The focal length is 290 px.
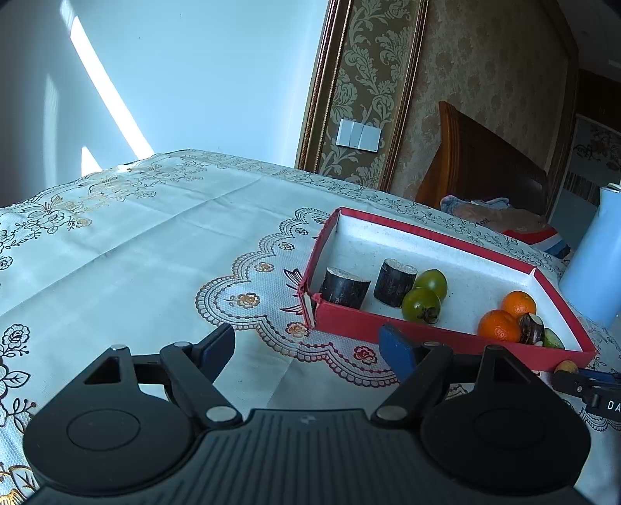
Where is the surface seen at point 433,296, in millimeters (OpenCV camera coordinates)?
(103, 31, 221)

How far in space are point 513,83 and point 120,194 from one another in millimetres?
2010

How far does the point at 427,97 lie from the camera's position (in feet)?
3.285

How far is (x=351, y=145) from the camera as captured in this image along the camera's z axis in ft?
2.992

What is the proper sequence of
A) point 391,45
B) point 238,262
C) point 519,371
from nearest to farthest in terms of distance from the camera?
point 519,371
point 238,262
point 391,45

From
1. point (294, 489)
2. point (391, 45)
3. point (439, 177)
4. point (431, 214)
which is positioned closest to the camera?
point (294, 489)

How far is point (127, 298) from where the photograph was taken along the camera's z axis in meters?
0.190

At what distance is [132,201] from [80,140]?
0.551 meters

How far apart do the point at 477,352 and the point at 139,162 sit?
64.7 centimetres

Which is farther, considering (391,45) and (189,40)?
(391,45)

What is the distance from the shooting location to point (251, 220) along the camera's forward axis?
352 millimetres

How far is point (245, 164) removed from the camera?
610mm

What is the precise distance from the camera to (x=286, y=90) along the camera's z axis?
763 mm

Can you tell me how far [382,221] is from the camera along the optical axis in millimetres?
350

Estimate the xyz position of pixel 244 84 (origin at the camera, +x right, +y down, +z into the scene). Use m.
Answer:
(-0.181, -0.504, 0.722)

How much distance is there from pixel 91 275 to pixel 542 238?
5.904ft

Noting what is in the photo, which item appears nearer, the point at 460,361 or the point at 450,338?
the point at 460,361

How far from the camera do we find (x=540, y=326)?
0.624 ft

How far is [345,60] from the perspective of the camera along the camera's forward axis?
0.744 m

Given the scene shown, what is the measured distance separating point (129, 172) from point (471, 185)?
52.97 inches

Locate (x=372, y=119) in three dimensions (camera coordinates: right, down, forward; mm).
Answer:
(224, -478, 897)

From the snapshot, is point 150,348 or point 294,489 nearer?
point 294,489

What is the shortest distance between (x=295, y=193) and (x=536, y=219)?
1730 millimetres
